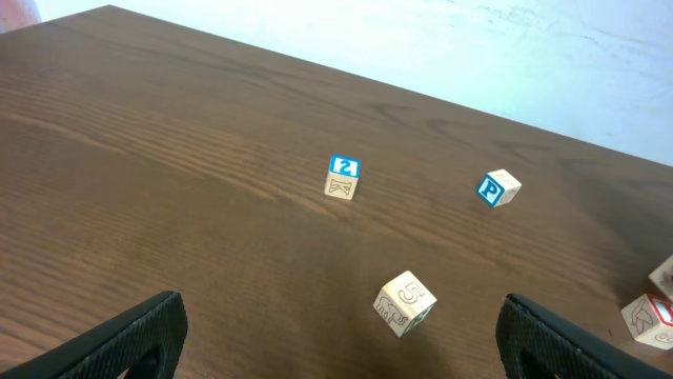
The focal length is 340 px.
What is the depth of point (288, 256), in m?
0.283
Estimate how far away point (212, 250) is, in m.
0.272
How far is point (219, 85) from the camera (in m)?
0.469
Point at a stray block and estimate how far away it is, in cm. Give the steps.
Location: (648, 312)
Edge pixels: (647, 295), (647, 343)
Size in the image = 343 − 295 = 48 px
Actual size ≈ 4.1 cm
Distance = focal length × actual size / size in the image = 340 × 4.1 / 48 = 29.0 cm
